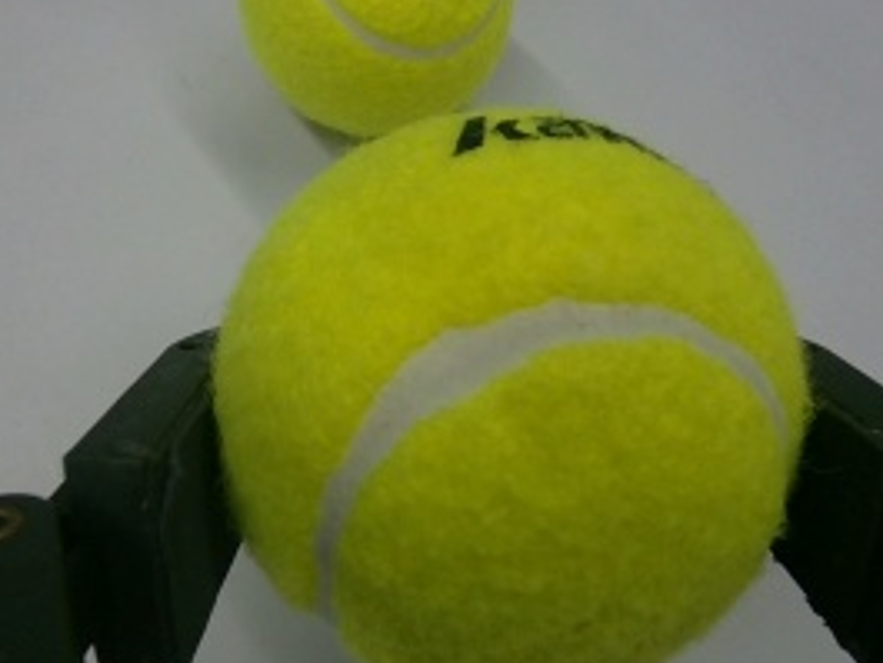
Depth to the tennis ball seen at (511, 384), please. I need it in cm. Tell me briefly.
Measured from the camera, the tennis ball seen at (511, 384) is 5.8 cm away.
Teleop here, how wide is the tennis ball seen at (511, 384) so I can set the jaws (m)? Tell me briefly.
Side to side, the width of the tennis ball seen at (511, 384) is about 0.057 m.
